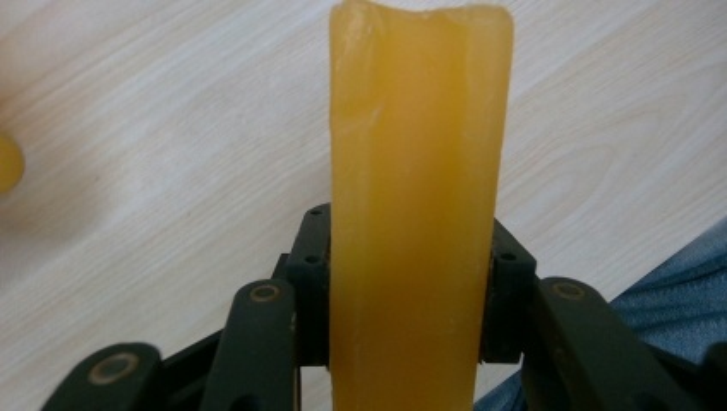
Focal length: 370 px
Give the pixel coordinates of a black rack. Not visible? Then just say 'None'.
None
Where in the image do you see an orange slab, and how far from the camera (in inches)? Not visible? Then just say 'None'.
(417, 213), 2.6 inches
